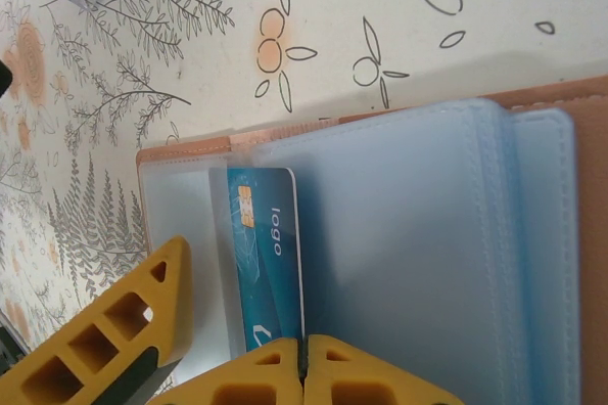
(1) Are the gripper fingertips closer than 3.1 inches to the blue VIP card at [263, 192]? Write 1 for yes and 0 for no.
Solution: 1
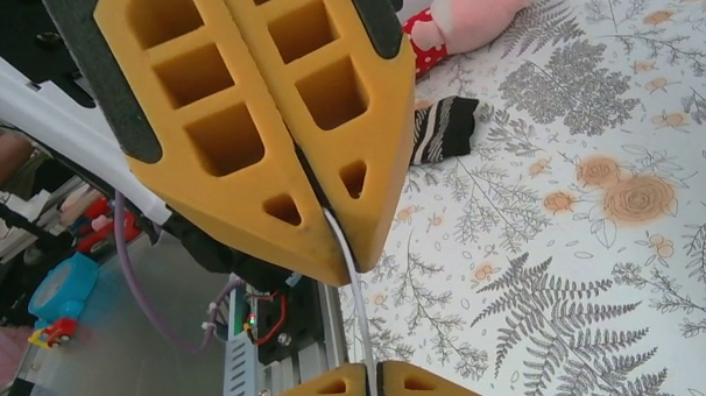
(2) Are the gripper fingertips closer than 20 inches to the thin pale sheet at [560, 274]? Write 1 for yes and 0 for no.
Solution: 1
